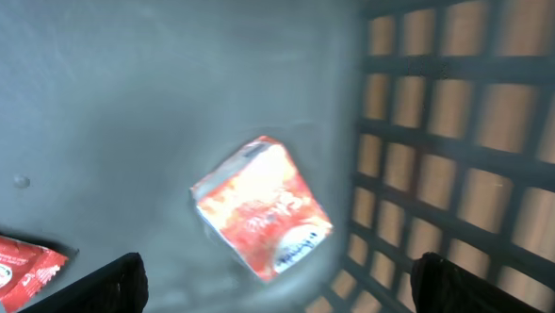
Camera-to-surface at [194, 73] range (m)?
0.156 m

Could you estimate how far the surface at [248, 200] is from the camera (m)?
0.159 m

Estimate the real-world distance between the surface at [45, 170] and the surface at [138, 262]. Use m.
0.091 m

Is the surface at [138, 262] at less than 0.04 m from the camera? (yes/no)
no

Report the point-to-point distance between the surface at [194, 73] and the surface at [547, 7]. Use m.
0.142 m

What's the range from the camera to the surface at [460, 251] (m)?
0.137 m

